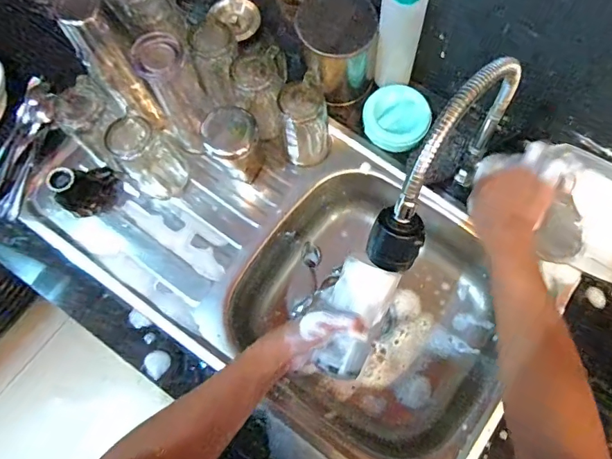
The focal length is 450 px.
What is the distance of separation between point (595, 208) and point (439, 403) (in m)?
0.382

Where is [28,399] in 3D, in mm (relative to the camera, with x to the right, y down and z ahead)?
(-879, 550, 1556)

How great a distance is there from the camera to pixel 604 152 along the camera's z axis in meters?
0.574

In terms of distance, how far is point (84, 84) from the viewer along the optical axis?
638 millimetres

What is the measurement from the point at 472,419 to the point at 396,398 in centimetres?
14.8

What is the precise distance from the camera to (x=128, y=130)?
0.610 meters

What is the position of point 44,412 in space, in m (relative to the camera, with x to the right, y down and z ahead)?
(-0.849, 0.610, 1.586)

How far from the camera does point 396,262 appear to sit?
0.407 m

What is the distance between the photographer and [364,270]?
50.1 cm

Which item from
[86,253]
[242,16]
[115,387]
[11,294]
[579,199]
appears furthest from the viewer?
[115,387]

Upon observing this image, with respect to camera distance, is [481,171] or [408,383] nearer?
[481,171]

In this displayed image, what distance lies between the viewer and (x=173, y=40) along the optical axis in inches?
22.39

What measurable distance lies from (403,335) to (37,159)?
2.024 ft

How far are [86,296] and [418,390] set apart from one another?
20.13 inches

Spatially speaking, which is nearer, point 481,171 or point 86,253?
point 481,171

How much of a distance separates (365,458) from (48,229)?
1.824ft

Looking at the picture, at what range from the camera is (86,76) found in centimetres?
63.8

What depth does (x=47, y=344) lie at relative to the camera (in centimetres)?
155.3

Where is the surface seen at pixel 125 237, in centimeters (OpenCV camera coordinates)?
(-25.2, 1.3, 68.0)

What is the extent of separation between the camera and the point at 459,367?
67.9 centimetres

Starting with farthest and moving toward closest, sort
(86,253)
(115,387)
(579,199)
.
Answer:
(115,387) > (86,253) > (579,199)

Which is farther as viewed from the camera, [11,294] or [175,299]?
[11,294]

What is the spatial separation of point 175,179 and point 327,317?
0.346 m
